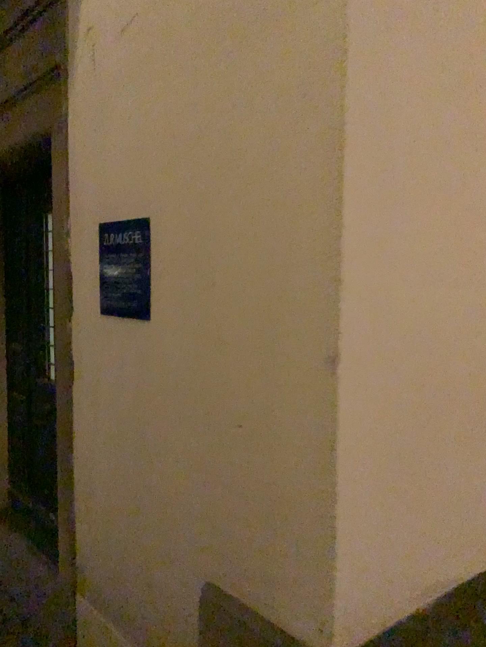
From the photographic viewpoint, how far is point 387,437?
1112mm

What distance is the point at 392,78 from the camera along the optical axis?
3.40 ft

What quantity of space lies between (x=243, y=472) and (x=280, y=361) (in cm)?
29

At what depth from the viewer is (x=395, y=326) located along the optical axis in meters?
1.10

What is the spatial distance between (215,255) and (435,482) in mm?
739

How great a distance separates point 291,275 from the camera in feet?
3.54

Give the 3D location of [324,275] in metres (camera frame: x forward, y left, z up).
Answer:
(1.02, -0.16, 0.08)

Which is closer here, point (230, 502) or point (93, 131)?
point (230, 502)

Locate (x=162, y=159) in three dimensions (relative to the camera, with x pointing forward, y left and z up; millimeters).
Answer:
(1393, 209, 411)

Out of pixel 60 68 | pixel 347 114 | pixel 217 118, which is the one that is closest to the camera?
pixel 347 114

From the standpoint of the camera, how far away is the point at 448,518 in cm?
129

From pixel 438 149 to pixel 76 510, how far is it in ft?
5.36

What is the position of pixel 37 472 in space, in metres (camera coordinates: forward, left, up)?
(3.06, 1.17, -0.90)

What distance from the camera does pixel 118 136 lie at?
5.08 feet

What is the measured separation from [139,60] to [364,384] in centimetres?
105

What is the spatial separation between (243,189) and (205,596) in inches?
38.7

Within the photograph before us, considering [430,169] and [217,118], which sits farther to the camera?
[217,118]

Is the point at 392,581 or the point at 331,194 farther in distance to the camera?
the point at 392,581

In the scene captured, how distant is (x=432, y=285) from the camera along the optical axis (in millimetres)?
1174

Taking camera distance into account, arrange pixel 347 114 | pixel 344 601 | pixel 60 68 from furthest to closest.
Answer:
1. pixel 60 68
2. pixel 344 601
3. pixel 347 114

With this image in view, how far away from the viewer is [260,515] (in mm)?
1179

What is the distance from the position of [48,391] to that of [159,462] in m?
1.74

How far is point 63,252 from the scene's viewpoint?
1890 mm
